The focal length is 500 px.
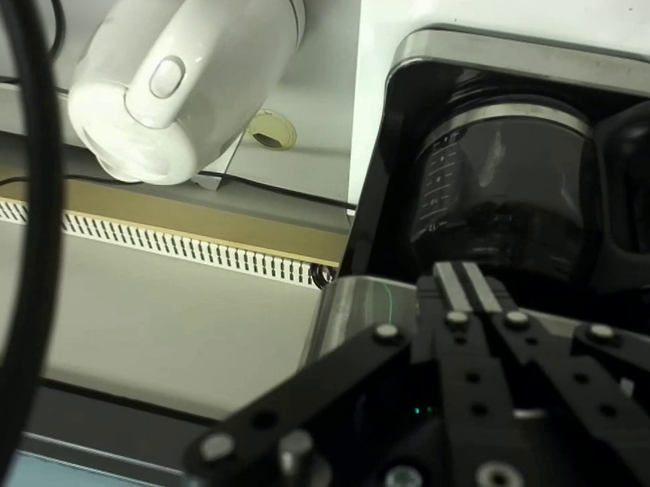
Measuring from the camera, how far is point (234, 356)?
0.638 metres

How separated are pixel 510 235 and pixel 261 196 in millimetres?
535

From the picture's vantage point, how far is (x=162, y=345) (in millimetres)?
649

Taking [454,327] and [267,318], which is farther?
[267,318]

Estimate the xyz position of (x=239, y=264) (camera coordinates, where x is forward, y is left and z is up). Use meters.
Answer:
(0.705, 0.118, -0.030)

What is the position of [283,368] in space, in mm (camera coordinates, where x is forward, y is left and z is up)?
(629, 51, -158)

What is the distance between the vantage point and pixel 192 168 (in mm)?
424

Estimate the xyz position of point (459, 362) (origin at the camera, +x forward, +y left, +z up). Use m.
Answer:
(0.102, -0.028, -0.025)

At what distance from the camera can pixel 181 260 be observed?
28.87 inches

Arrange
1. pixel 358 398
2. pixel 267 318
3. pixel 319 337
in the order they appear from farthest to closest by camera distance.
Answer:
pixel 267 318
pixel 319 337
pixel 358 398

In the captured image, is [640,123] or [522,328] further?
[640,123]

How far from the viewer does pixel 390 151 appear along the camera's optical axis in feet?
1.203

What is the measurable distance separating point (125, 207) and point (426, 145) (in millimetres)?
507

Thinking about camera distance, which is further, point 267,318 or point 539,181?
point 267,318

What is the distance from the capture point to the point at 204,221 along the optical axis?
70.6 centimetres

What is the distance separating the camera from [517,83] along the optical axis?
0.326m

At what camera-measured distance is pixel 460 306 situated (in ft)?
0.448

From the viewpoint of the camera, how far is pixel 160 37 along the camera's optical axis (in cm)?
34.4

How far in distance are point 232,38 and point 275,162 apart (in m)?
0.355

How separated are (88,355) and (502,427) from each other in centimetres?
65.5

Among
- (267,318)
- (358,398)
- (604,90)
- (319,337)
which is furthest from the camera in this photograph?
(267,318)

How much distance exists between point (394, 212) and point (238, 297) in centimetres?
40.5

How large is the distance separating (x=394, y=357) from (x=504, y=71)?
276 mm
